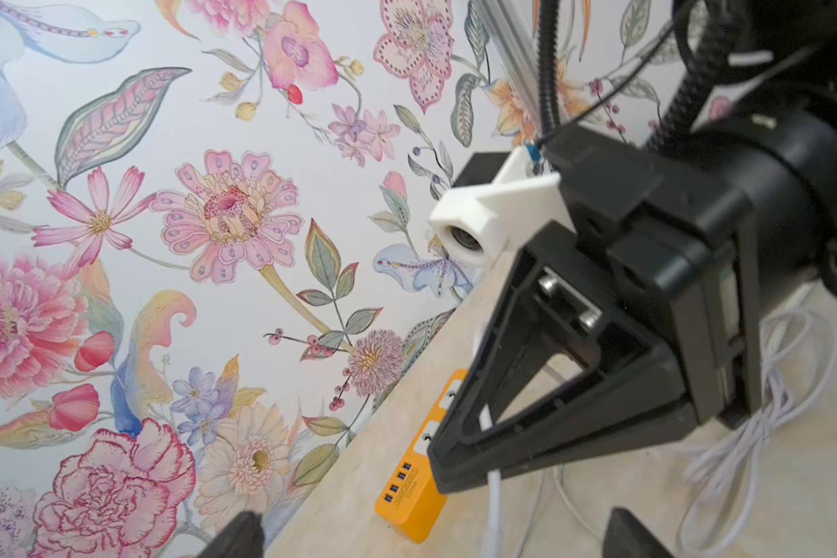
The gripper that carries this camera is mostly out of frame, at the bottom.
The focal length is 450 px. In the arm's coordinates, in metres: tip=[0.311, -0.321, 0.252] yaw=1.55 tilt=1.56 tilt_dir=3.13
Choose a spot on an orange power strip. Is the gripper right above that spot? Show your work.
Orange power strip: at (411, 501)
Spot straight below the gripper: below the image
Error right in the image ≈ -0.154 m
Error up in the image ≈ 0.208 m
Image right, in the arm's axes = (cos(yaw), sin(yaw)) = (cos(1.55), sin(1.55)) = (0.021, 1.000)
Image up, in the arm's axes = (-sin(yaw), cos(yaw)) = (-1.000, 0.021)
Move = error right × image right + error up × image up = -0.154 × (0.021, 1.000) + 0.208 × (-1.000, 0.021) = (-0.211, -0.150) m
New position = tip + move = (0.311, -0.321) + (-0.211, -0.150) = (0.100, -0.471) m
Distance to move = √((-0.211)² + (-0.150)²) = 0.259 m
Lined up (within 0.02 m)? 0.259 ≥ 0.02, so no
